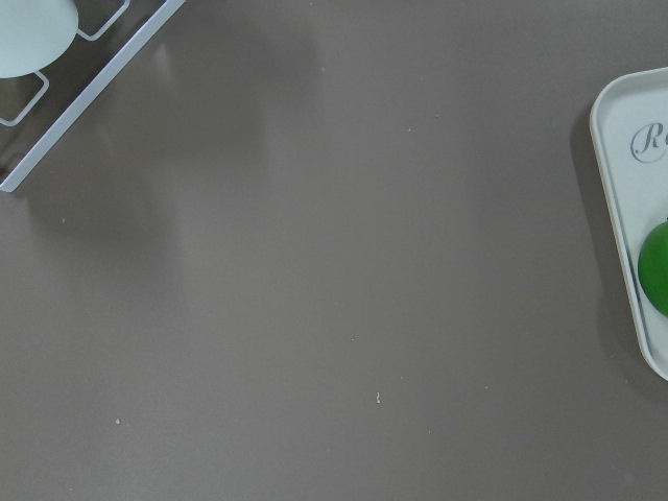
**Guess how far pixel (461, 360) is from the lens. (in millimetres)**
roughly 344 millimetres

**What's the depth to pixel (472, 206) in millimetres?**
roughly 351 millimetres

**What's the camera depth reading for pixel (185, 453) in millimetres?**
roughly 347 millimetres

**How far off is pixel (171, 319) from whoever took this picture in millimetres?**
roughly 354 millimetres

